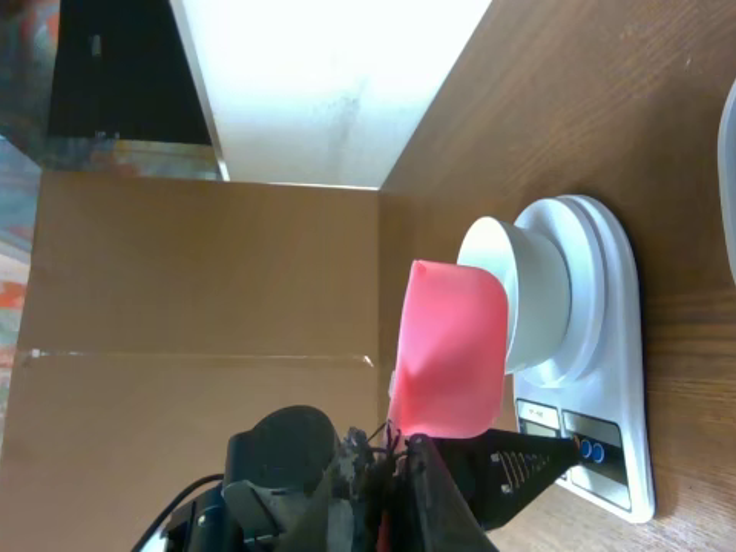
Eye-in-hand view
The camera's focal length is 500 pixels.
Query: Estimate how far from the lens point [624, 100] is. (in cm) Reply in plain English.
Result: The depth is 34.0 centimeters.
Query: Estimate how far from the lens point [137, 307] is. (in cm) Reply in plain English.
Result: The depth is 111.8 centimeters.
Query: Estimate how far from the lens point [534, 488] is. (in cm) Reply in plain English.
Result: The depth is 32.9 centimeters.
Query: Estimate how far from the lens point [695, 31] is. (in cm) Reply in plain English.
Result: The depth is 28.0 centimeters.
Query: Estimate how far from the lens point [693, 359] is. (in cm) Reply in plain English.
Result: The depth is 27.2 centimeters.
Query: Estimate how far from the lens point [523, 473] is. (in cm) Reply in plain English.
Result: The depth is 33.5 centimeters.
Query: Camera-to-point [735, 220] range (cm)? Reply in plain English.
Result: Estimated at 16.8 centimeters.
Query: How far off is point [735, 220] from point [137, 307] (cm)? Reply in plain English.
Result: About 114.5 centimeters apart.
